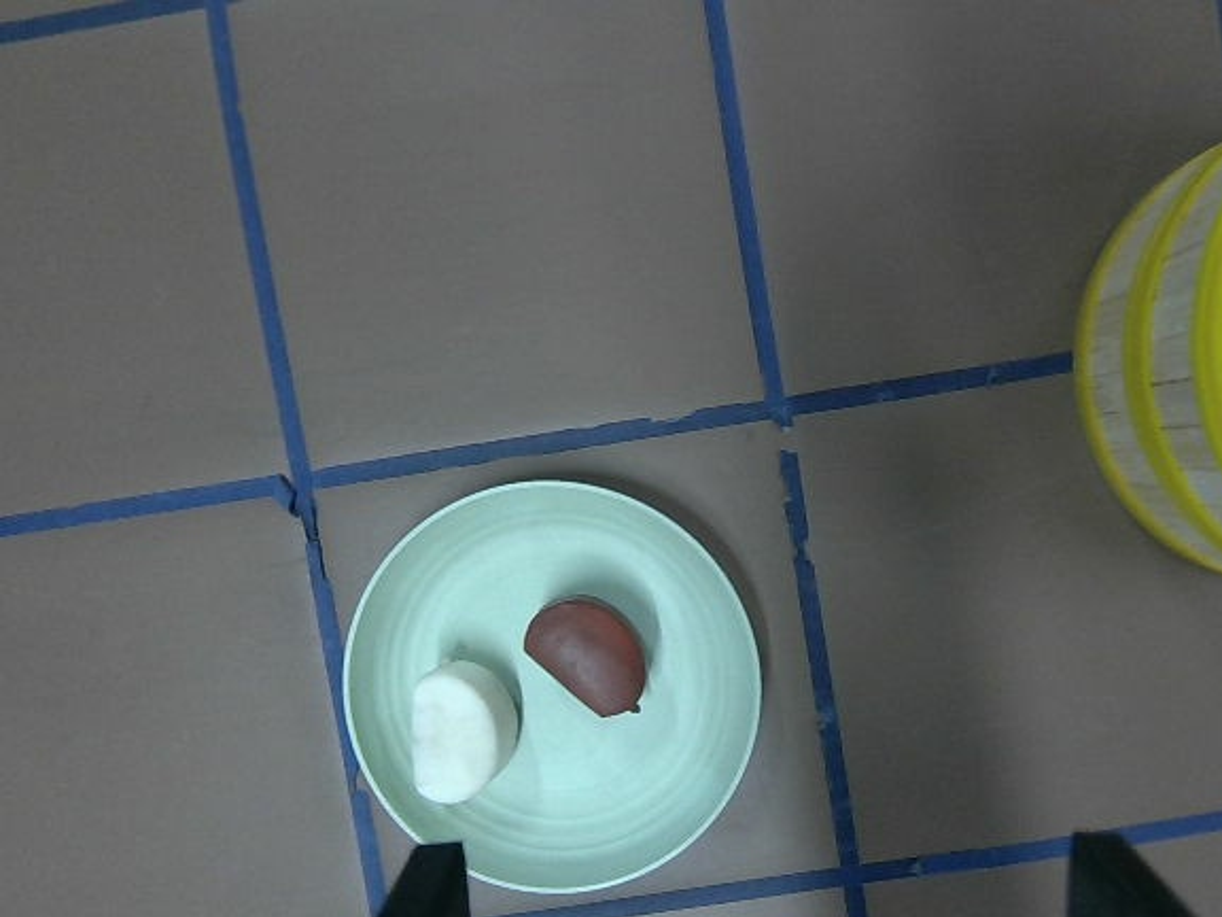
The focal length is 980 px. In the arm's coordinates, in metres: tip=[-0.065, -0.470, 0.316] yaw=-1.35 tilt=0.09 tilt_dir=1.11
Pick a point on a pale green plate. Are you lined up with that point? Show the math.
Pale green plate: pixel (601, 797)
Spot straight below the gripper: (763, 592)
Error right in the image ~ -0.082 m
Error up in the image ~ -0.102 m
Image right, in the arm's axes = (cos(yaw), sin(yaw)) = (cos(-1.35), sin(-1.35)) = (0.219, -0.976)
Image up, in the arm's axes = (-sin(yaw), cos(yaw)) = (0.976, 0.219)
Move = error right * image right + error up * image up = -0.082 * (0.219, -0.976) + (-0.102) * (0.976, 0.219) = (-0.118, 0.058) m
New position = tip + move = (-0.065, -0.470) + (-0.118, 0.058) = (-0.183, -0.412) m
Distance to move = sqrt((-0.118)**2 + 0.058**2) = 0.131 m
Lined up (within 0.02 m)? 0.131 >= 0.02, so no
